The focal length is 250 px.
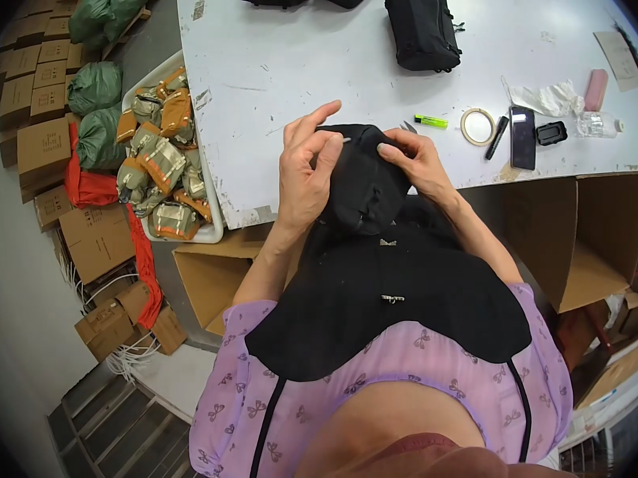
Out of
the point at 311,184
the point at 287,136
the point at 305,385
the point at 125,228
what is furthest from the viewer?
the point at 125,228

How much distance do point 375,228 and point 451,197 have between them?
0.115 metres

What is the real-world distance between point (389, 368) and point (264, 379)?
103 mm

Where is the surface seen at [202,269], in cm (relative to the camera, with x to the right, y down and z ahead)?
(-63.3, 16.8, 121.9)

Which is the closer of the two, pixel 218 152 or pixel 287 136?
pixel 287 136

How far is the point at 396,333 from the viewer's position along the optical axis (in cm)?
18.2

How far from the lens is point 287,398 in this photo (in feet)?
0.538

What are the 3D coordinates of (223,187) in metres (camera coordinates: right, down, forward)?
(-0.319, -0.171, 0.766)

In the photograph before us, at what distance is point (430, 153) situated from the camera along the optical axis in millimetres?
283

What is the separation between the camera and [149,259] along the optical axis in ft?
8.030

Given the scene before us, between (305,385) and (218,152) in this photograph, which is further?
(218,152)

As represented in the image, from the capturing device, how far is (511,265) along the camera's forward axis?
29.5 cm

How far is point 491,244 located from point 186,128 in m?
0.986

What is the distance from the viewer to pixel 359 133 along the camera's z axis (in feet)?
0.884

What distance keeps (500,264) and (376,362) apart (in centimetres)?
26.4

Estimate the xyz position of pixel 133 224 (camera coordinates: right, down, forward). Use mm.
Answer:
(-2276, -170, 2381)

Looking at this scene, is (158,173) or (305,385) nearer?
(305,385)

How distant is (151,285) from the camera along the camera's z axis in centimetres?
262.5

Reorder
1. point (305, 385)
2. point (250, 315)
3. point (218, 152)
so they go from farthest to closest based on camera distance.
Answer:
point (218, 152)
point (250, 315)
point (305, 385)

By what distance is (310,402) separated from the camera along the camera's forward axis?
15.7 cm

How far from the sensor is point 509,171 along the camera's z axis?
0.465m

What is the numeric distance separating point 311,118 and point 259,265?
19.4 cm

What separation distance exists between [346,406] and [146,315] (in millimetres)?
3422
